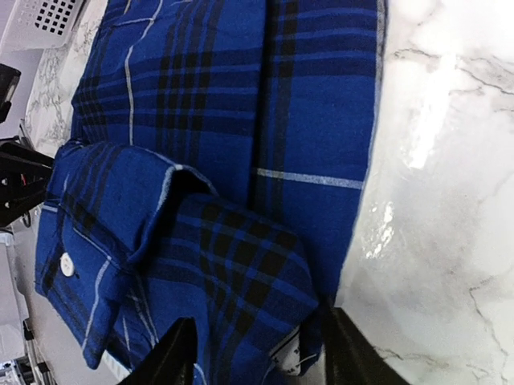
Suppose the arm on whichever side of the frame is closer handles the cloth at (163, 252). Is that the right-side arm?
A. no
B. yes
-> A
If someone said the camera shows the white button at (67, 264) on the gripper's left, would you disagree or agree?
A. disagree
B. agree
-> B
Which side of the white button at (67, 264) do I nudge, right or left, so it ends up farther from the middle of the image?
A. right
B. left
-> A
